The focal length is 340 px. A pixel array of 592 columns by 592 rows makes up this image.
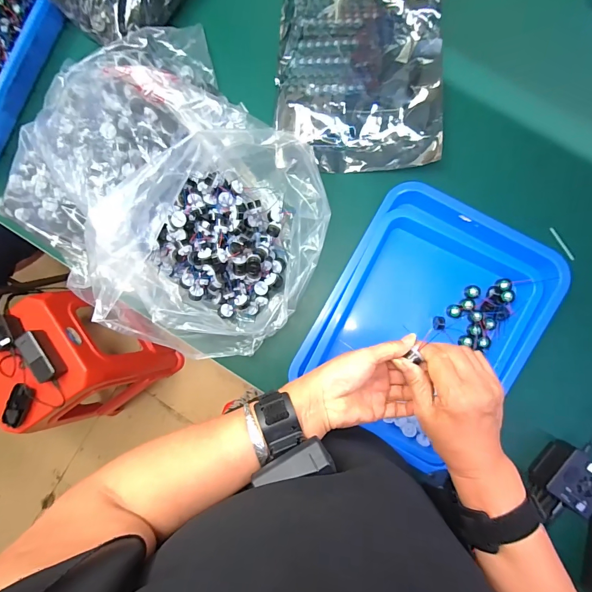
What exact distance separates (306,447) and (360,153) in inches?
18.77

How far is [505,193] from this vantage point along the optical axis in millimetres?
583

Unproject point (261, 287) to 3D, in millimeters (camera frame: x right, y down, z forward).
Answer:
(-56, -10, 539)

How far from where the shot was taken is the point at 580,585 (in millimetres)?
518

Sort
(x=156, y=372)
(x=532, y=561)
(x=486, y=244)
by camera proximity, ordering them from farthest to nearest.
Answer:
(x=156, y=372)
(x=486, y=244)
(x=532, y=561)

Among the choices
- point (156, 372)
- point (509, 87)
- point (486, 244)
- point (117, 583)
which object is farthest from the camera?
point (156, 372)

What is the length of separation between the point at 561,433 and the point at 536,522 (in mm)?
338

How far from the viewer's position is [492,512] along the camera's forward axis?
0.298m

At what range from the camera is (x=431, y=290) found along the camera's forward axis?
0.563 metres

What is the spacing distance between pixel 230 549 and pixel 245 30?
0.852 m

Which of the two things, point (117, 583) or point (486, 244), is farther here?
point (486, 244)

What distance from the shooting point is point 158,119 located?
0.498 m

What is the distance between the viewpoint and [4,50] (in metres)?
0.574

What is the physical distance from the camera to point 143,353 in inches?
45.02

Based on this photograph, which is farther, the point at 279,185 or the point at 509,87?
the point at 509,87

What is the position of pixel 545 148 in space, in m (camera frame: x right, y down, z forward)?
(0.374, -0.217, 0.552)

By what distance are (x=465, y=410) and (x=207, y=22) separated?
78.0 cm

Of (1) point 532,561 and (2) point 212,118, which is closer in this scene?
(1) point 532,561

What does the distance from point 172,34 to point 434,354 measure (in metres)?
0.639

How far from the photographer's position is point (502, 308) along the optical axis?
53.8cm

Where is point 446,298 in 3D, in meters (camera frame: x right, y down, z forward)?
(0.239, 0.008, 0.560)

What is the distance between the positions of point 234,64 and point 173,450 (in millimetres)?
747

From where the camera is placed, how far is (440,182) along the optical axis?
0.606 meters
